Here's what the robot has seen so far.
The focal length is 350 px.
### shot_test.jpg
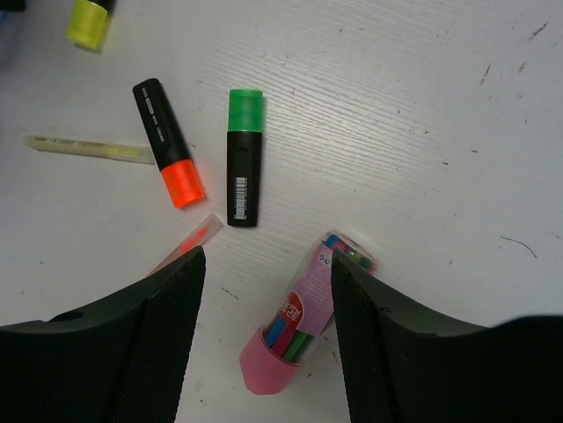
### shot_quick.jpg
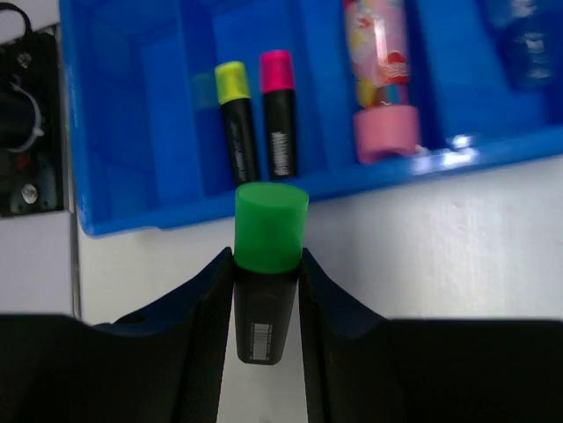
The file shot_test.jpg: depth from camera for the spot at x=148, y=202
Around 29.1cm.

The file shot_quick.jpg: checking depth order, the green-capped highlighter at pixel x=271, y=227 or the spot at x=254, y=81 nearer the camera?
The green-capped highlighter at pixel x=271, y=227.

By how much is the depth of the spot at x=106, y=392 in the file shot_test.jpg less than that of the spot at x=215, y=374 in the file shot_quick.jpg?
2.7cm.

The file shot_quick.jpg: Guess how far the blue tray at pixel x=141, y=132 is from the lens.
Around 31.8cm.

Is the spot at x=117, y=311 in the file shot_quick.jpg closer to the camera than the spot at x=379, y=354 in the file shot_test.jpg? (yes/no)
No.

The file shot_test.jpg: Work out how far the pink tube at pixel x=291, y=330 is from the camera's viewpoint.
Around 23.8cm.

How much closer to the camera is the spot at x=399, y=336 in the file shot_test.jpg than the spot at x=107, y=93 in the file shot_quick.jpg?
22.2cm.

